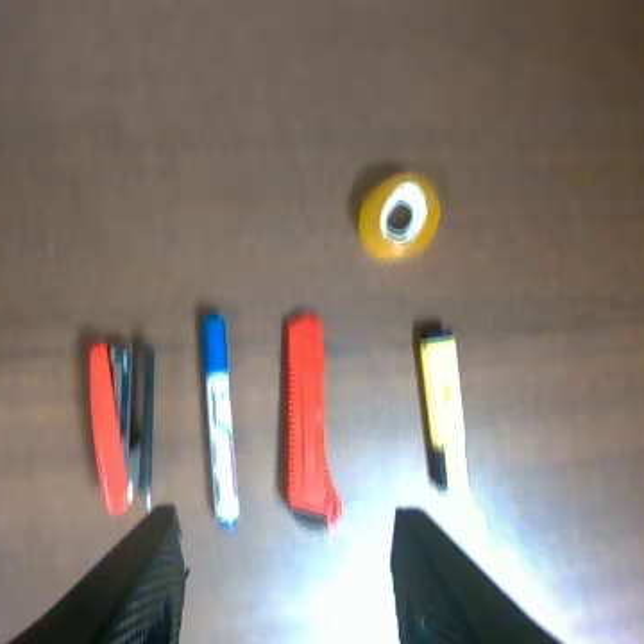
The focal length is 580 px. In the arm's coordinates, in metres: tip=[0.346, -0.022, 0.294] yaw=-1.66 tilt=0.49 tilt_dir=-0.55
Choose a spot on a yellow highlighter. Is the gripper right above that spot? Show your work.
Yellow highlighter: at (435, 346)
Going straight down, the gripper lands at: (189, 374)
Error right in the picture ≈ 0.174 m
Error up in the picture ≈ 0.019 m
Picture right, in the arm's axes = (cos(yaw), sin(yaw)) = (cos(-1.66), sin(-1.66)) = (-0.089, -0.996)
Picture up, in the arm's axes = (-sin(yaw), cos(yaw)) = (0.996, -0.089)
Move = error right × picture right + error up × picture up = 0.174 × (-0.089, -0.996) + 0.019 × (0.996, -0.089) = (0.003, -0.175) m
Goal = tip + move = (0.346, -0.022) + (0.003, -0.175) = (0.349, -0.197) m
Distance to move = √(0.003² + (-0.175)²) = 0.175 m
Lined up (within 0.02 m)? 0.175 ≥ 0.02, so no
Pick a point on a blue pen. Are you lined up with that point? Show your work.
Blue pen: at (226, 492)
Going straight down, the gripper lands at: (189, 374)
Error right in the picture ≈ 0.024 m
Error up in the picture ≈ -0.078 m
Picture right, in the arm's axes = (cos(yaw), sin(yaw)) = (cos(-1.66), sin(-1.66)) = (-0.089, -0.996)
Picture up, in the arm's axes = (-sin(yaw), cos(yaw)) = (0.996, -0.089)
Move = error right × picture right + error up × picture up = 0.024 × (-0.089, -0.996) + (-0.078) × (0.996, -0.089) = (-0.080, -0.017) m
Goal = tip + move = (0.346, -0.022) + (-0.080, -0.017) = (0.266, -0.039) m
Distance to move = √((-0.080)² + (-0.017)²) = 0.082 m
Lined up (within 0.02 m)? 0.082 ≥ 0.02, so no
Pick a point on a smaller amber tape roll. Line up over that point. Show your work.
Smaller amber tape roll: at (399, 211)
Going straight down, the gripper lands at: (189, 374)
Error right in the picture ≈ 0.149 m
Error up in the picture ≈ 0.116 m
Picture right, in the arm's axes = (cos(yaw), sin(yaw)) = (cos(-1.66), sin(-1.66)) = (-0.089, -0.996)
Picture up, in the arm's axes = (-sin(yaw), cos(yaw)) = (0.996, -0.089)
Move = error right × picture right + error up × picture up = 0.149 × (-0.089, -0.996) + 0.116 × (0.996, -0.089) = (0.102, -0.159) m
Goal = tip + move = (0.346, -0.022) + (0.102, -0.159) = (0.448, -0.181) m
Distance to move = √(0.102² + (-0.159)²) = 0.189 m
Lined up before the move (within 0.02 m)? 0.189 ≥ 0.02, so no
